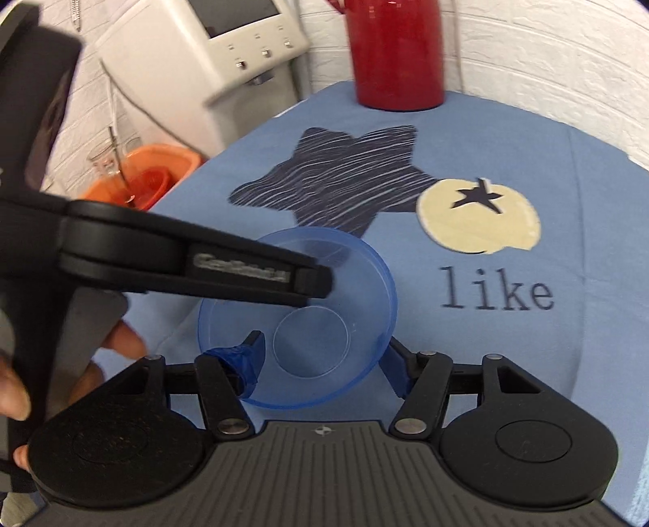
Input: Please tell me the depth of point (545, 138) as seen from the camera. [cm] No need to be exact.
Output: 28 cm.
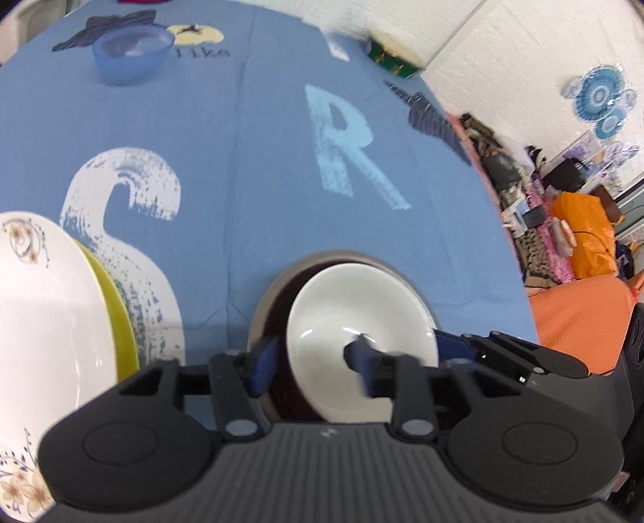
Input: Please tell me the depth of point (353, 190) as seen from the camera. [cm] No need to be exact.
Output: 30 cm.
